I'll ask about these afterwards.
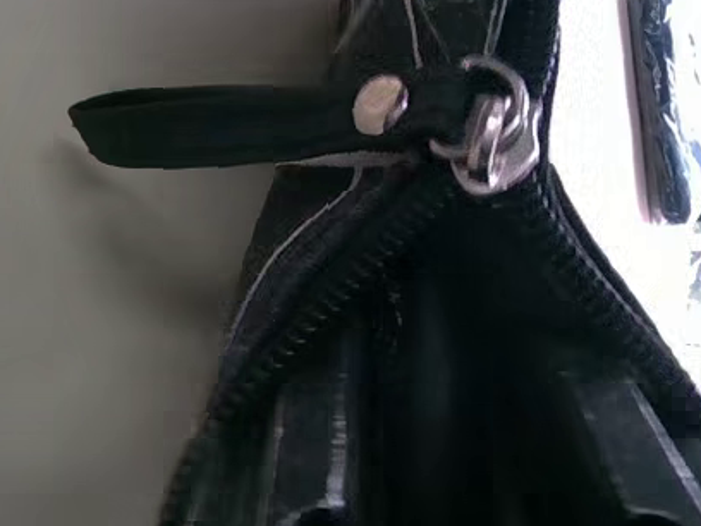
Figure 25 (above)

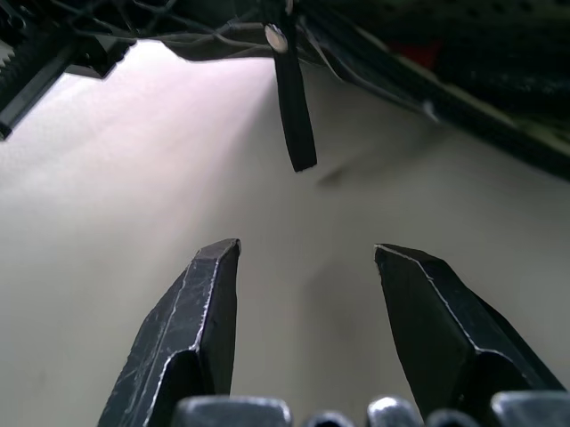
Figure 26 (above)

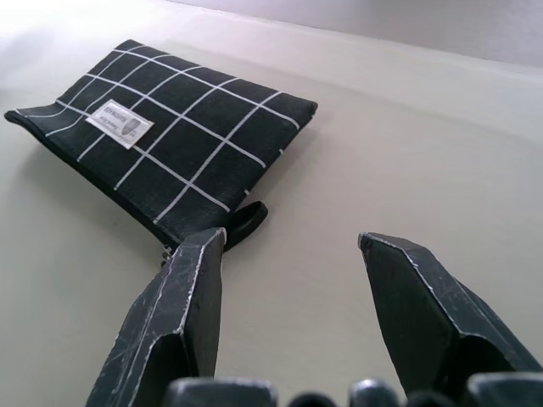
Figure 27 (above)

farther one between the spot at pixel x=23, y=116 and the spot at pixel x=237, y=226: The spot at pixel x=23, y=116
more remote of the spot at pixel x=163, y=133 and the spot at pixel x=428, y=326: The spot at pixel x=163, y=133
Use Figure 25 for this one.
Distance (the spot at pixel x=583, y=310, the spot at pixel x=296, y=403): 1in
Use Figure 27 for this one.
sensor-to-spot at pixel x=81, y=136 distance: 10in
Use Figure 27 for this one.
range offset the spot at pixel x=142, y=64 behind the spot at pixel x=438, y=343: 9in
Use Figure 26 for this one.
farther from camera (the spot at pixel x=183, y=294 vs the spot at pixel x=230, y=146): The spot at pixel x=230, y=146
